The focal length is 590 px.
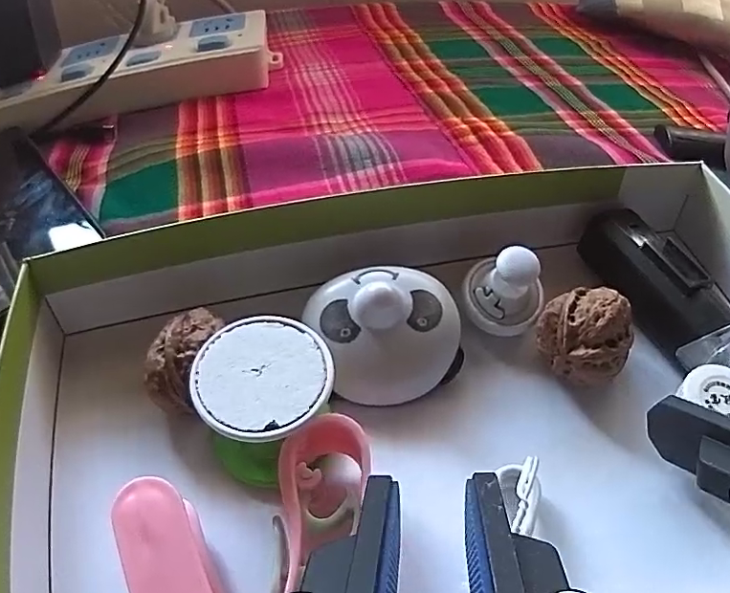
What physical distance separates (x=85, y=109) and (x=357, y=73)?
15.8cm

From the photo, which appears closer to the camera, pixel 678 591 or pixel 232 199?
pixel 678 591

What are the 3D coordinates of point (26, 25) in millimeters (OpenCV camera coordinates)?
(-197, -157, 273)

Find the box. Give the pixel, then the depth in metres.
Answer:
(1, 418), 0.127 metres

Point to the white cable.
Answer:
[516,490]

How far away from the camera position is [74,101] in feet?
0.954

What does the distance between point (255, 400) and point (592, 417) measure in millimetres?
96

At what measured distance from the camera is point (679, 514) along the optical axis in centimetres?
13.6

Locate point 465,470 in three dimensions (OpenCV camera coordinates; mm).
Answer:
(26, 46, 150)

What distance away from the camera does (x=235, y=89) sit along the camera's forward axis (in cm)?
30.9

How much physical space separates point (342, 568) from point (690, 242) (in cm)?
19.1

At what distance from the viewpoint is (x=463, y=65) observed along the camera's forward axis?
1.108 ft

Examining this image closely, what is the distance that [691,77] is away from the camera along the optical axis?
13.79 inches

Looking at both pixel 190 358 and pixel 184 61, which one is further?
pixel 184 61

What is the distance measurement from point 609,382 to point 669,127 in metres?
0.180

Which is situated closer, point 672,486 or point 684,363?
point 672,486

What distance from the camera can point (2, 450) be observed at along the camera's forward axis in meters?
0.123

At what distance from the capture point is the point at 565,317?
0.507 ft

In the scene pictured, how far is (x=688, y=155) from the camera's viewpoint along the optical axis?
26.6cm
